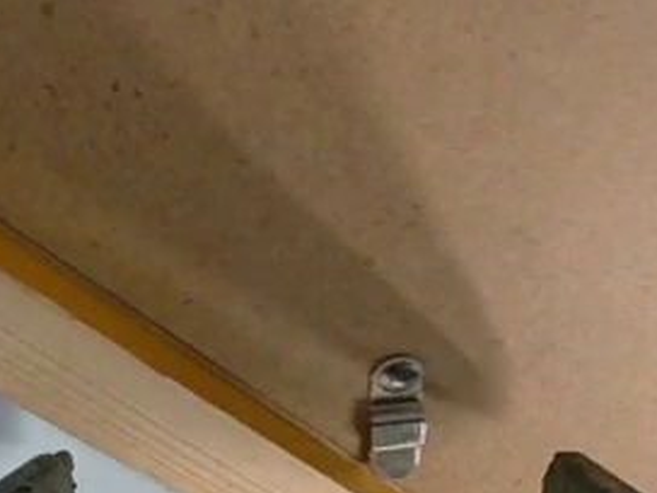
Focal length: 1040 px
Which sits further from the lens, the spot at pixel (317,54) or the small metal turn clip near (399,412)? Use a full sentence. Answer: From the camera's viewpoint, the farther of the small metal turn clip near (399,412) and the spot at pixel (317,54) is the small metal turn clip near (399,412).
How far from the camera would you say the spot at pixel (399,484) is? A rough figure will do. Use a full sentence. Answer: The image puts the spot at pixel (399,484) at a depth of 16 cm.
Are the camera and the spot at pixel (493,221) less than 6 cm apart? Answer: No.
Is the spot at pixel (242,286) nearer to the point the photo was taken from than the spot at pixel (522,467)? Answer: Yes.
